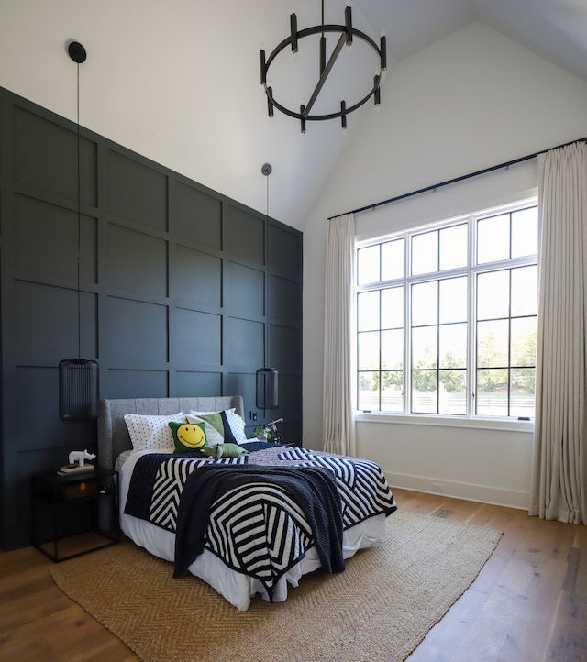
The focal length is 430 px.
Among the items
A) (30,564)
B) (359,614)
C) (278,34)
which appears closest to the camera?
(359,614)

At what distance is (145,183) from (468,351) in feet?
11.8

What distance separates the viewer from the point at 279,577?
2211mm

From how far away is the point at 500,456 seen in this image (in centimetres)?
418

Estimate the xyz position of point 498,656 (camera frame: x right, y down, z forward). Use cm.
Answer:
(92, 146, 194)

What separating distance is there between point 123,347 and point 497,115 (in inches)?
167

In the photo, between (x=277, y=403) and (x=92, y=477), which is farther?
(x=277, y=403)

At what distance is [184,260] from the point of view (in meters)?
4.36

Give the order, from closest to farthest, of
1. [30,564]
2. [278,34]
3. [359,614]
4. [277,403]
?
[359,614]
[30,564]
[278,34]
[277,403]

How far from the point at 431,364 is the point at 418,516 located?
1.66 metres

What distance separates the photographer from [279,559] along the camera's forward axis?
87.4 inches

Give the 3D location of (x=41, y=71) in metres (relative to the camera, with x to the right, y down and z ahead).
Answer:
(-1.84, -1.90, 3.18)

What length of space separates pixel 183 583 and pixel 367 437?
9.89 feet

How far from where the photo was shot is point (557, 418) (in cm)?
374

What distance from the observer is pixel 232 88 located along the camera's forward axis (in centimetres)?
414

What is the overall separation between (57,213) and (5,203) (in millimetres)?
366

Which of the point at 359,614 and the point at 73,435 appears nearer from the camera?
the point at 359,614

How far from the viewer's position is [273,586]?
7.39 feet

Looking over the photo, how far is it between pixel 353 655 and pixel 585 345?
3.09 metres

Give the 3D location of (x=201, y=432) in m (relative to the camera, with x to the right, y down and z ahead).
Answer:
(-0.74, 0.82, 3.51)

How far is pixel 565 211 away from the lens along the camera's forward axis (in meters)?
3.82

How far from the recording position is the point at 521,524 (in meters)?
3.63
